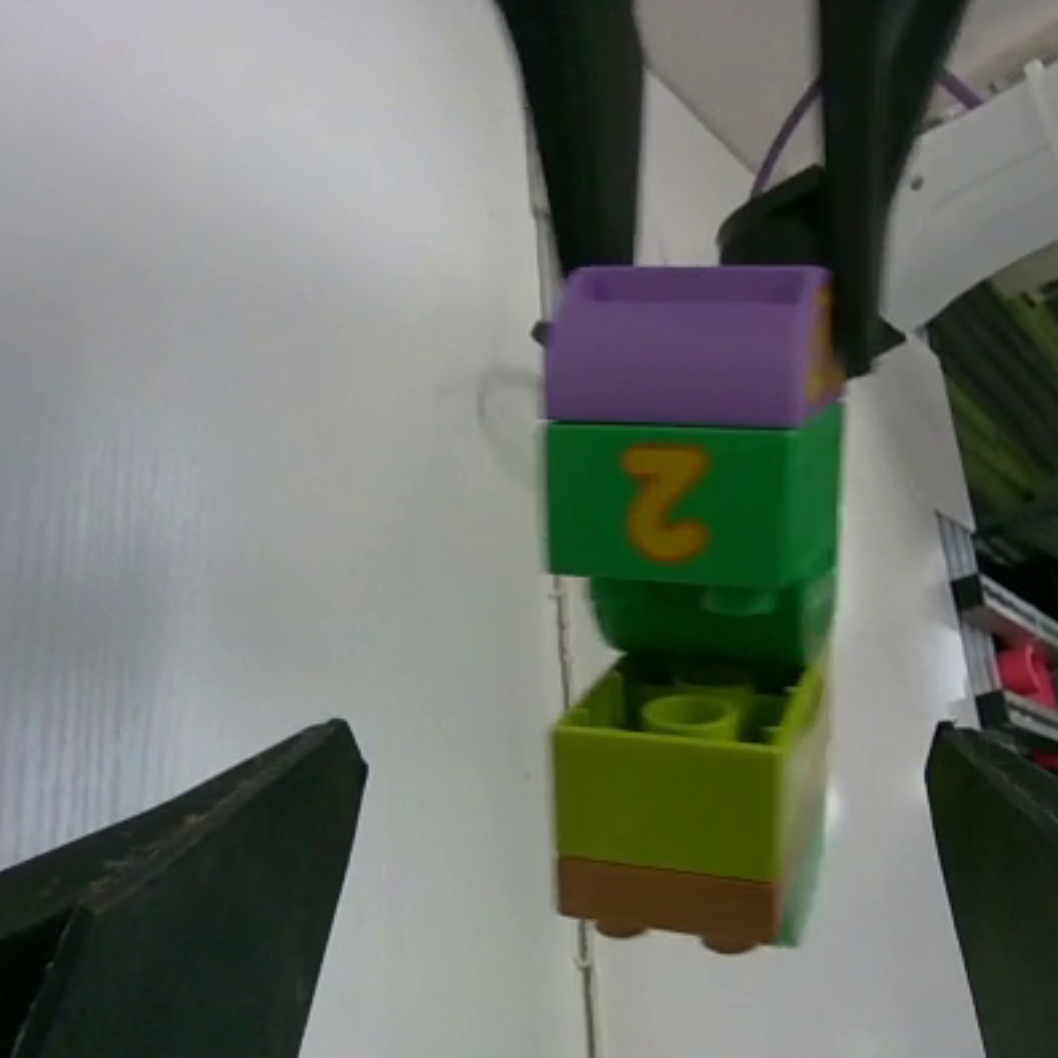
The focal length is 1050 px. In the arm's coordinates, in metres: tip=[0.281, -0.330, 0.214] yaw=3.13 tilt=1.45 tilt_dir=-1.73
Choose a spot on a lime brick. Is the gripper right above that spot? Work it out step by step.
Lime brick: at (693, 768)
Spot straight below the gripper: (638, 750)
Error right in the image ≈ -0.006 m (measured parallel to the ground, though from here the point appears right of the landing spot)
Error up in the image ≈ -0.007 m
Image right, in the arm's axes = (cos(yaw), sin(yaw)) = (cos(3.13), sin(3.13)) = (-1.000, 0.012)
Image up, in the arm's axes = (-sin(yaw), cos(yaw)) = (-0.012, -1.000)
Move = error right × image right + error up × image up = -0.006 × (-1.000, 0.012) + (-0.007) × (-0.012, -1.000) = (0.006, 0.007) m
Goal = tip + move = (0.281, -0.330) + (0.006, 0.007) = (0.287, -0.323) m
Distance to move = √(0.006² + 0.007²) = 0.009 m
Lined up (within 0.02 m)? 0.009 < 0.02, so yes
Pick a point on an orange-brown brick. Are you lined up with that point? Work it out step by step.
Orange-brown brick: at (671, 901)
Spot straight below the gripper: (638, 750)
Error right in the image ≈ 0.004 m
Error up in the image ≈ -0.021 m
Image right, in the arm's axes = (cos(yaw), sin(yaw)) = (cos(3.13), sin(3.13)) = (-1.000, 0.012)
Image up, in the arm's axes = (-sin(yaw), cos(yaw)) = (-0.012, -1.000)
Move = error right × image right + error up × image up = 0.004 × (-1.000, 0.012) + (-0.021) × (-0.012, -1.000) = (-0.004, 0.021) m
Goal = tip + move = (0.281, -0.330) + (-0.004, 0.021) = (0.277, -0.309) m
Distance to move = √((-0.004)² + 0.021²) = 0.021 m
Lined up (within 0.02 m)? 0.021 ≥ 0.02, so no
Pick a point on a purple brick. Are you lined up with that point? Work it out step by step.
Purple brick: at (685, 348)
Spot straight below the gripper: (638, 750)
Error right in the image ≈ -0.031 m (measured parallel to the ground, though from here the point appears right of the landing spot)
Error up in the image ≈ 0.033 m
Image right, in the arm's axes = (cos(yaw), sin(yaw)) = (cos(3.13), sin(3.13)) = (-1.000, 0.012)
Image up, in the arm's axes = (-sin(yaw), cos(yaw)) = (-0.012, -1.000)
Move = error right × image right + error up × image up = -0.031 × (-1.000, 0.012) + 0.033 × (-0.012, -1.000) = (0.031, -0.033) m
Goal = tip + move = (0.281, -0.330) + (0.031, -0.033) = (0.312, -0.363) m
Distance to move = √(0.031² + (-0.033)²) = 0.045 m
Lined up (within 0.02 m)? 0.045 ≥ 0.02, so no
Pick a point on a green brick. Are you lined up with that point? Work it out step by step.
Green brick: at (693, 500)
Spot straight below the gripper: (638, 750)
Error right in the image ≈ -0.022 m (measured parallel to the ground, though from here the point appears right of the landing spot)
Error up in the image ≈ 0.019 m
Image right, in the arm's axes = (cos(yaw), sin(yaw)) = (cos(3.13), sin(3.13)) = (-1.000, 0.012)
Image up, in the arm's axes = (-sin(yaw), cos(yaw)) = (-0.012, -1.000)
Move = error right × image right + error up × image up = -0.022 × (-1.000, 0.012) + 0.019 × (-0.012, -1.000) = (0.022, -0.019) m
Goal = tip + move = (0.281, -0.330) + (0.022, -0.019) = (0.303, -0.349) m
Distance to move = √(0.022² + (-0.019)²) = 0.029 m
Lined up (within 0.02 m)? 0.029 ≥ 0.02, so no
